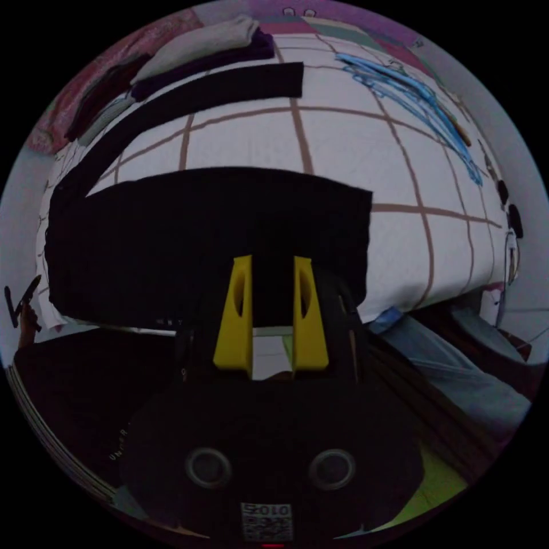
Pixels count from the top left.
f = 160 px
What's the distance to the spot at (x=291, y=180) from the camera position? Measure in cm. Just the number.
16.6
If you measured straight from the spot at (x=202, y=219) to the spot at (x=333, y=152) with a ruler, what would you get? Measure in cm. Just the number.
18.6
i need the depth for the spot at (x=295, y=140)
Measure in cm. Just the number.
16.1
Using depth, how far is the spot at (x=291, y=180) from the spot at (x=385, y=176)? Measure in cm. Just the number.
13.5
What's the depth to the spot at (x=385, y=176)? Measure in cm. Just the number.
16.1
